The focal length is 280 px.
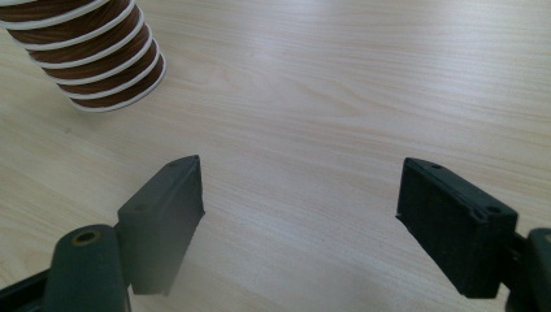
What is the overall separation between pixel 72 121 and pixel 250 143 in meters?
0.151

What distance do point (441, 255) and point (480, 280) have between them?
11 mm

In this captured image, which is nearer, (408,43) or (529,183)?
(529,183)

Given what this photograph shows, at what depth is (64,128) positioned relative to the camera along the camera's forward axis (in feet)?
0.727

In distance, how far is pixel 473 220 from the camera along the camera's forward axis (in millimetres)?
66

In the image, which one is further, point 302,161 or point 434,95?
point 434,95

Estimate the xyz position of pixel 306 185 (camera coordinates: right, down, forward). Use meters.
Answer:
(0.018, 0.018, 0.168)

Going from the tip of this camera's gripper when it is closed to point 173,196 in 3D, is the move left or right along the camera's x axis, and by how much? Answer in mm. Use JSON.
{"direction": "left", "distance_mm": 36}

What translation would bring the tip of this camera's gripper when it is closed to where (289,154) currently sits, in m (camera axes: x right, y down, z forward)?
(0.000, -0.008, 0.070)

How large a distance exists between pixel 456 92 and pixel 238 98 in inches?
6.23

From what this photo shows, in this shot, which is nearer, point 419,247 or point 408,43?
point 419,247

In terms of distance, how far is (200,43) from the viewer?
0.271 meters

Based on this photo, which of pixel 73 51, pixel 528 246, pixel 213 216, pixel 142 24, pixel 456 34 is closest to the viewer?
pixel 528 246

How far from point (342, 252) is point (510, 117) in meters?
0.144

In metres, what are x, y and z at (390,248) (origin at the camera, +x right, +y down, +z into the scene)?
(0.058, 0.047, 0.141)

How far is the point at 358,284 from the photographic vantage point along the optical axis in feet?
0.438

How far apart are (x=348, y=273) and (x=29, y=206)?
0.201m

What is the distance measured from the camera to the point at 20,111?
0.788ft

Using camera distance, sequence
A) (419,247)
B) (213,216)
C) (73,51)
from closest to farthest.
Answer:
(419,247) < (213,216) < (73,51)

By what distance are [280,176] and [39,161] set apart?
0.176 meters

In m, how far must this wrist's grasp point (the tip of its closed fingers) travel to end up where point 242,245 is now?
0.062

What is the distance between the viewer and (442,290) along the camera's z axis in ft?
0.420

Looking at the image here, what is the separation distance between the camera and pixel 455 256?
2.90 inches

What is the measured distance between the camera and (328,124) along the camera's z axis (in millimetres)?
194

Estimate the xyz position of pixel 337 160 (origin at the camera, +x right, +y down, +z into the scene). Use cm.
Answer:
(3.9, 0.3, 17.6)

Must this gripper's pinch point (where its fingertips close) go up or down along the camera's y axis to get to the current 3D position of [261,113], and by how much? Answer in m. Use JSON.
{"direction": "up", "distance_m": 0.037}

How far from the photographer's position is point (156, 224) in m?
0.066
